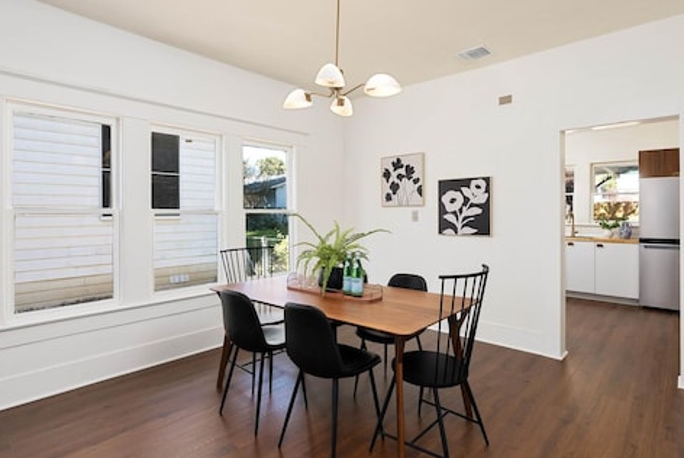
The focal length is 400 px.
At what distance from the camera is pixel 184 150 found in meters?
4.05

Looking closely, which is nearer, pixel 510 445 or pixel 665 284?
pixel 510 445

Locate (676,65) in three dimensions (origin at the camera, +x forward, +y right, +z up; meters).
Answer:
(2.98, 2.62, 1.28)

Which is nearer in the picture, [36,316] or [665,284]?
[36,316]

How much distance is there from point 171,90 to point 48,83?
3.11 feet

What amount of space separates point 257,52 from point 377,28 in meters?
1.27

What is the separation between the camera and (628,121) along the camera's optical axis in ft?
10.6

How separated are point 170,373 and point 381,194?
3.02 m

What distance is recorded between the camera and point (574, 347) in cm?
397

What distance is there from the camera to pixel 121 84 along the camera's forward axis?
3.51 meters

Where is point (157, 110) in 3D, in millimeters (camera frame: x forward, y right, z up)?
(3750, -1664, 1079)

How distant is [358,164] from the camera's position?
541cm

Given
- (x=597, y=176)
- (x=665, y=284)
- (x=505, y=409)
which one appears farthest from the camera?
(x=597, y=176)

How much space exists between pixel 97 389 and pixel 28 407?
42 centimetres

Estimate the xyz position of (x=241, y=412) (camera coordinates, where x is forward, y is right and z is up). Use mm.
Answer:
(2855, -678, -1249)

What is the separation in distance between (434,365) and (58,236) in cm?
304

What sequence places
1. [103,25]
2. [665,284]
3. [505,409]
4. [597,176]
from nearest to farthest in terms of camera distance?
[505,409]
[103,25]
[665,284]
[597,176]

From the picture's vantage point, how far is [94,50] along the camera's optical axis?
3359 millimetres

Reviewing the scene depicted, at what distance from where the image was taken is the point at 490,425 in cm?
258

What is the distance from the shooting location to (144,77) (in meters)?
3.65

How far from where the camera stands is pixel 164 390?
127 inches

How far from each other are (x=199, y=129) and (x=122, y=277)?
1539 mm

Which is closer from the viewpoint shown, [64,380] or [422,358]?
[422,358]
